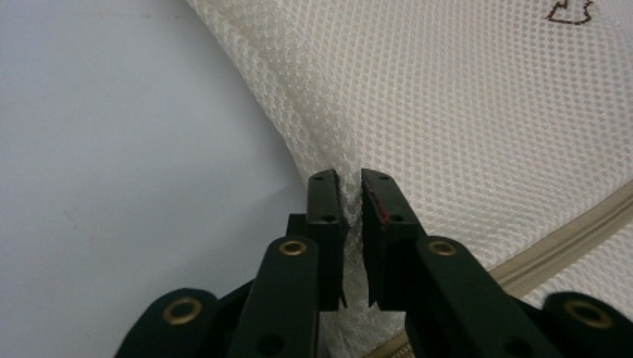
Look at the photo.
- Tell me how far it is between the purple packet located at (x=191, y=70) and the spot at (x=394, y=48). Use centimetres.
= Not visible.
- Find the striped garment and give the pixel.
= No striped garment visible.
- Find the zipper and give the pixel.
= (x=568, y=239)
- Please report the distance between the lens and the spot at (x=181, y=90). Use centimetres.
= 13.8
